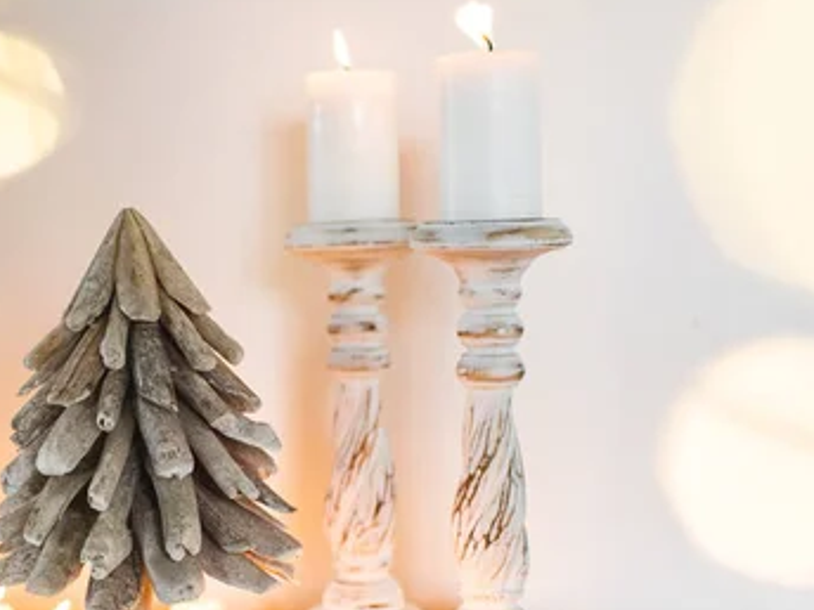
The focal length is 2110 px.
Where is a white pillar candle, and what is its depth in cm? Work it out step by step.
Position in the image: (491, 128)
Edge pixels: (483, 5), (495, 218)
Span in pixels = sqrt((495 - 483)^2 + (218 - 5)^2) = 213 px
True span ≈ 12.6 cm
Distance = focal length * true span / span in pixels = 2110 * 12.6 / 213 = 124.8 cm
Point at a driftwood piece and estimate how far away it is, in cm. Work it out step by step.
Position in the image: (136, 275)
Edge pixels: (124, 213), (143, 320)
Span in pixels = sqrt((143 - 124)^2 + (320 - 213)^2) = 109 px
True span ≈ 6.2 cm
Distance = focal length * true span / span in pixels = 2110 * 6.2 / 109 = 120.0 cm
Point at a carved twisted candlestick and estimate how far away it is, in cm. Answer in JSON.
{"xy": [491, 481], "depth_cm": 127.2}
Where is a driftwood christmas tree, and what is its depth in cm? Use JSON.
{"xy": [140, 533], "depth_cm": 120.8}
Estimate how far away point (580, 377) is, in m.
1.42
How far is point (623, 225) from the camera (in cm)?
140.3
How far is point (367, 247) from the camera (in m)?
1.31
